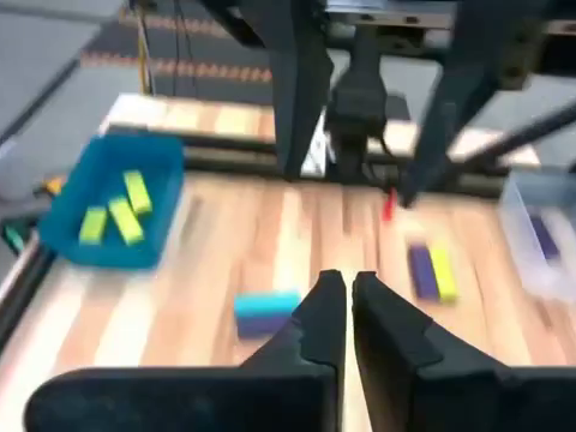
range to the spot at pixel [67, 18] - 107 inches
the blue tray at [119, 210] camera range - 21 inches
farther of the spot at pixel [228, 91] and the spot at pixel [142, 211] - the spot at pixel [228, 91]
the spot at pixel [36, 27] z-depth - 103 inches
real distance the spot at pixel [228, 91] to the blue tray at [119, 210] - 65 inches
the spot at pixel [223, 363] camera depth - 17 inches
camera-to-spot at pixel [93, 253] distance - 18 inches
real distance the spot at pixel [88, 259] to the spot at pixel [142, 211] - 4 inches
